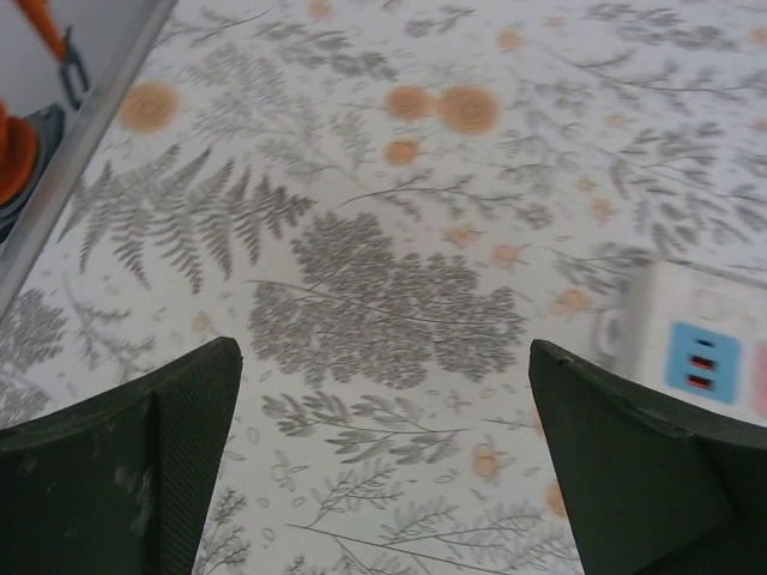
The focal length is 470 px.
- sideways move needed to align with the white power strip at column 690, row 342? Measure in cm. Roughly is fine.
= right 15
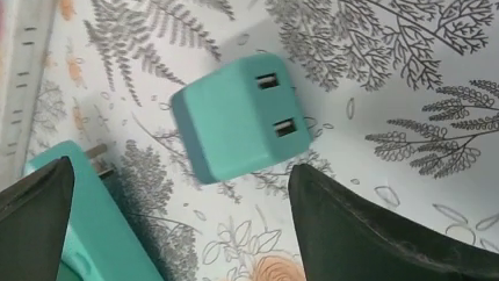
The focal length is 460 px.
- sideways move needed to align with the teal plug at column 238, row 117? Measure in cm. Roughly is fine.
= right 2
